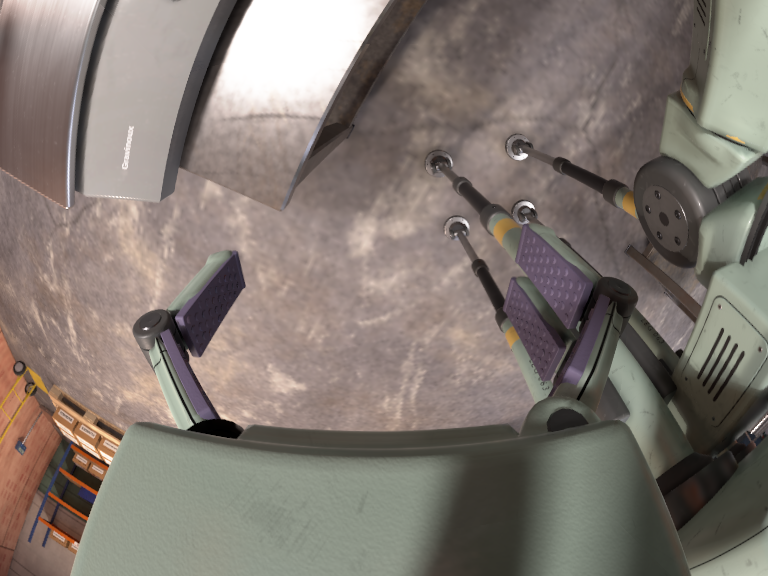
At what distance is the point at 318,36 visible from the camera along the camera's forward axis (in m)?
0.21

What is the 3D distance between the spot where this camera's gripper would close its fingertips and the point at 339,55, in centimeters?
21.8

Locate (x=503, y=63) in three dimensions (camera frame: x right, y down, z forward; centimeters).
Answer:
(39.8, -74.8, 79.5)

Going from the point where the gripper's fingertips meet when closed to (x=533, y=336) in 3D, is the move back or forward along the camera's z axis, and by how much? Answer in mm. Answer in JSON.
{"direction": "back", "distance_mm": 19}

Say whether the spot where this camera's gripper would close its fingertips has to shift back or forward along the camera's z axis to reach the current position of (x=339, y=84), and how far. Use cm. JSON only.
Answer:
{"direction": "forward", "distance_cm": 10.4}

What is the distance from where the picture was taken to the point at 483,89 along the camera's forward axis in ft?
2.79

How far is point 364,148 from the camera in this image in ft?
3.17

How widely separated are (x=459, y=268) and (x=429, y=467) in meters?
1.23

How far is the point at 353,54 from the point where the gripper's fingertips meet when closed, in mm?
217

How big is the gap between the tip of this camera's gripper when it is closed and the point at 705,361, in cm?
24.5

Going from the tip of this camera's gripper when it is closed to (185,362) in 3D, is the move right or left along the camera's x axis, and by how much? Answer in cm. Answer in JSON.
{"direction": "left", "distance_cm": 4.9}

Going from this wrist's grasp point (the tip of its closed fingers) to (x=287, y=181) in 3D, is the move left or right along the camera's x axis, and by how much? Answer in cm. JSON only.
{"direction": "left", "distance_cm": 9.2}

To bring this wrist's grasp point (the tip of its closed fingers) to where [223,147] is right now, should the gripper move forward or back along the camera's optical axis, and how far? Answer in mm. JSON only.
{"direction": "forward", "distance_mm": 128}

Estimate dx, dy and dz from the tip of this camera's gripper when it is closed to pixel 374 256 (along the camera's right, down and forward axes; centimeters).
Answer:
(-3.4, -11.2, 105.9)

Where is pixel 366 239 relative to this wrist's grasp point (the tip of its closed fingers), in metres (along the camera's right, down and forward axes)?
(-0.063, -0.172, 1.019)

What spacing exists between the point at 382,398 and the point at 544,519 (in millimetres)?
1742

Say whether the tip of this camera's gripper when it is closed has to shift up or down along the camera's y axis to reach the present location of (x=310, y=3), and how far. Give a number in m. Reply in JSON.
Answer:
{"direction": "up", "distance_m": 0.243}

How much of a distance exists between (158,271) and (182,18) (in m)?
1.38

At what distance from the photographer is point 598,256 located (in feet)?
3.92

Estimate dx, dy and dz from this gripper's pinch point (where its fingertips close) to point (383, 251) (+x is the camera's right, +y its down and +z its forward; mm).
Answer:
(1, -130, 1048)
